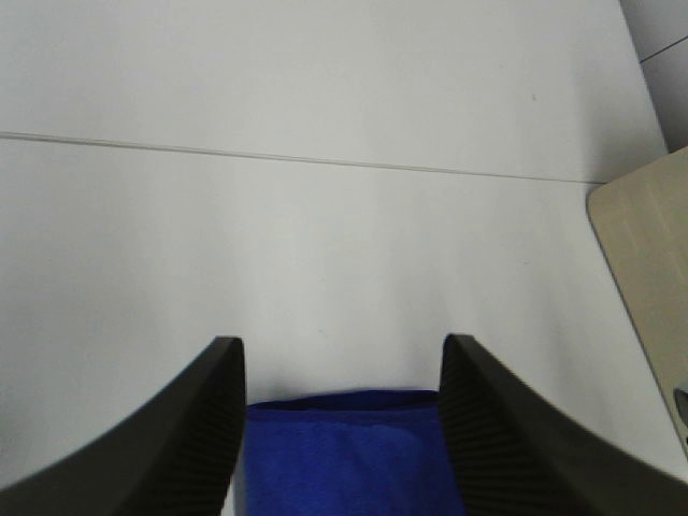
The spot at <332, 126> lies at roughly 0.413 m from the camera.
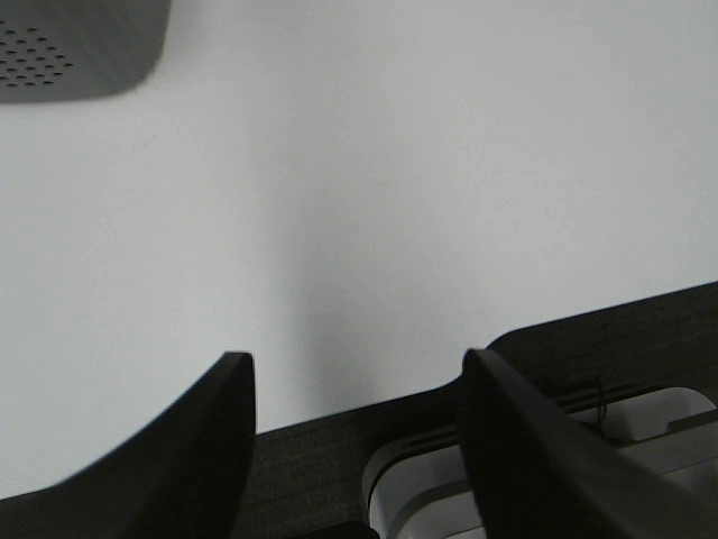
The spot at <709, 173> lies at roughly 0.402 m from the camera.
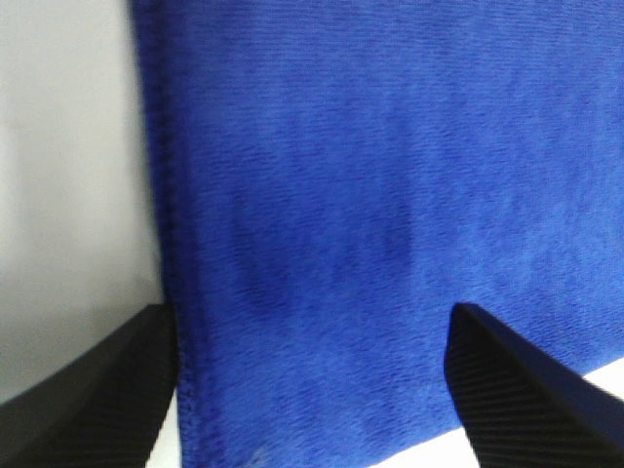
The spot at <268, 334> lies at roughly 0.133 m from the camera.
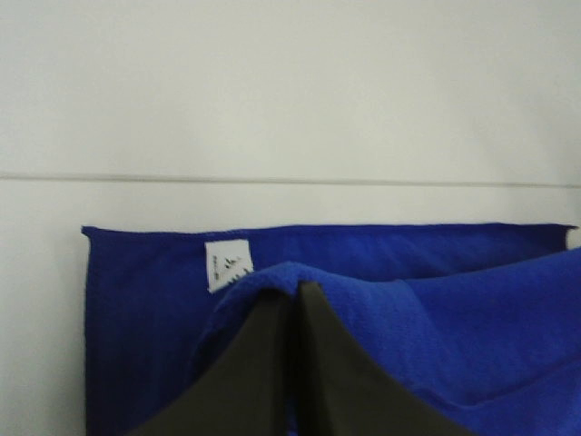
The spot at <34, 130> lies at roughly 0.252 m from the camera.
